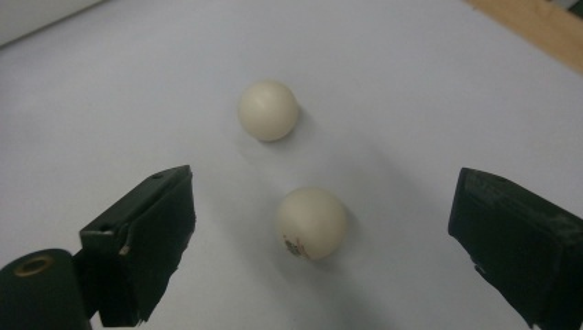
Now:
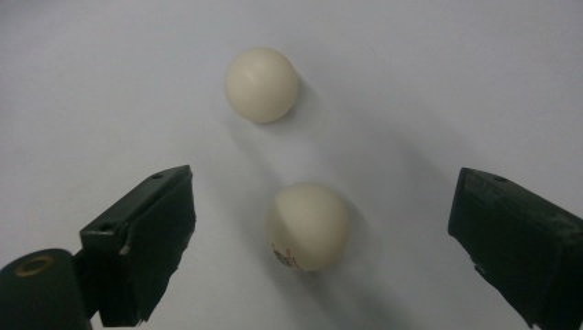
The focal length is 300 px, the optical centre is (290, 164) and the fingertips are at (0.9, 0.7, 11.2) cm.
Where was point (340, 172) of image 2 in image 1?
[336, 182]
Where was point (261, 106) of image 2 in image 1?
[268, 127]
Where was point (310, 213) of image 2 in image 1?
[314, 209]
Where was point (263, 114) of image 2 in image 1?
[269, 133]
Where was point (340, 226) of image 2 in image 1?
[339, 220]
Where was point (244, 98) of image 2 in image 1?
[253, 119]
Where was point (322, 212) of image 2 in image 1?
[324, 208]
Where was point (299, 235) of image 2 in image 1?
[305, 227]
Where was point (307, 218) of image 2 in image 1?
[312, 213]
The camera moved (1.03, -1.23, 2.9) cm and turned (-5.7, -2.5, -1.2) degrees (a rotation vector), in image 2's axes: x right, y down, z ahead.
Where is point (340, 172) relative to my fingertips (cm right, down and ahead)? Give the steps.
Match in image 1: (336, 182)
Lens distortion: small
Corrected for the turn = (336, 182) rotated by (5.7, 2.5, 1.2) degrees = (349, 153)
Parallax in y = 153 − 172 = -19 px
Pixels from centre = 153 − 164 = -11 px
Depth = (focal length × move down − pixels from centre × move ahead) ÷ parallax = (300 × (-1.23) − (-11) × 2.9) ÷ (-19) = (-369 − (-31.9)) ÷ (-19) = -337.1 ÷ (-19) = 17.7 cm
Right of the camera = (x − centre x) × depth ÷ focal length = (340 − 290) × 17.7 ÷ 300 = 3.0 cm
Down from the camera = (y − centre y) × depth ÷ focal length = (172 − 164) × 17.7 ÷ 300 = 0.5 cm
Offset = (right, down, depth) − fingertips = (3.0, 0.5, 17.7) − (0.9, 0.7, 11.2) = (2.1, -0.2, 6.5) cm
Between the fingers? no
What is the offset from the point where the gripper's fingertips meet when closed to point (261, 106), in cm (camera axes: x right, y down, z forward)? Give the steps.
Match in image 1: (268, 127)
Lens distortion: small
Corrected for the turn = (268, 127) rotated by (5.7, 2.5, 1.2) degrees = (282, 96)
Parallax in x = 282 − 261 = 21 px
Pixels from centre = 282 − 290 = -8 px
Depth = (focal length × move right − pixels from centre × move ahead) ÷ parallax = (300 × 1.03 − (-8) × 2.9) ÷ 21 = (309 − (-23.2)) ÷ 21 = 332.2 ÷ 21 = 15.8 cm
Right of the camera = (x − centre x) × depth ÷ focal length = (261 − 290) × 15.8 ÷ 300 = -1.5 cm
Down from the camera = (y − centre y) × depth ÷ focal length = (106 − 164) × 15.8 ÷ 300 = -3.1 cm
Offset = (right, down, depth) − fingertips = (-1.5, -3.1, 15.8) − (0.9, 0.7, 11.2) = (-2.4, -3.8, 4.6) cm
Between the fingers? no
